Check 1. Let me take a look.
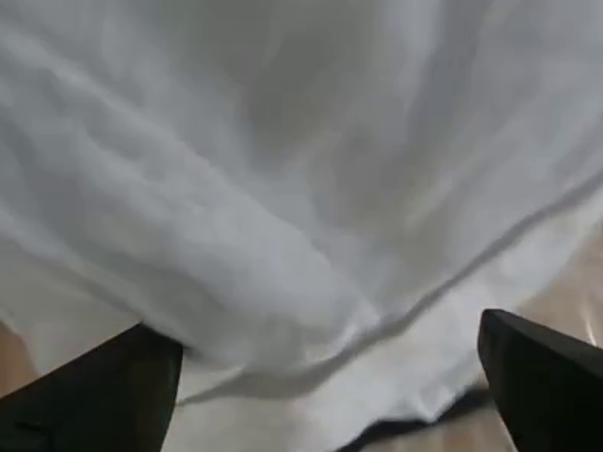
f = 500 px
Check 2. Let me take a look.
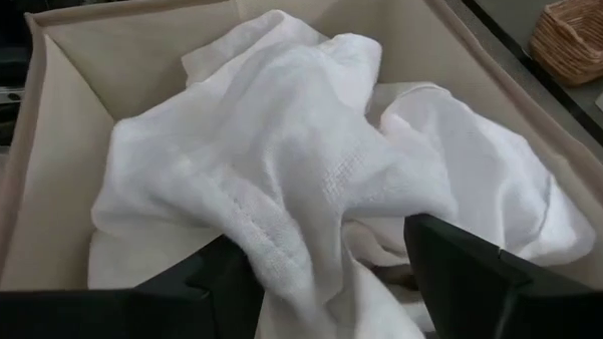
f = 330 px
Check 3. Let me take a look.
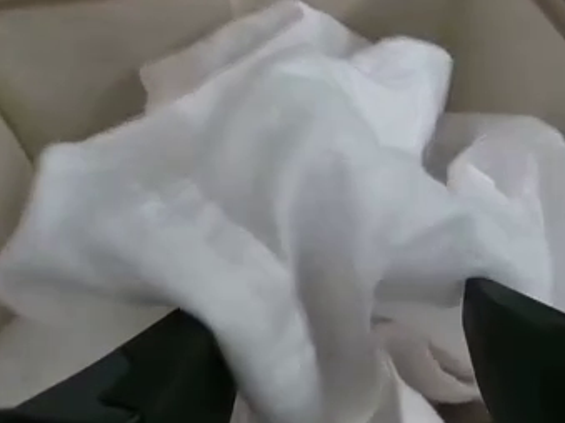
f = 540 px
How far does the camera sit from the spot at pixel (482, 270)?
11.3 cm.
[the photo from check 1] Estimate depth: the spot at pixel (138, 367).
7.9 cm.
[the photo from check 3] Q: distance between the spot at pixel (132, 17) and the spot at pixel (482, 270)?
20.6 cm.
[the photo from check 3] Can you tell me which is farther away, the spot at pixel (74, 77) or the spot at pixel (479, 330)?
The spot at pixel (74, 77).
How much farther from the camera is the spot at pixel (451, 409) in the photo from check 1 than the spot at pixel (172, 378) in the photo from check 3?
18.6 cm.
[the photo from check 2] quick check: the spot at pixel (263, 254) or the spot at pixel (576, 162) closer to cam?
The spot at pixel (263, 254).
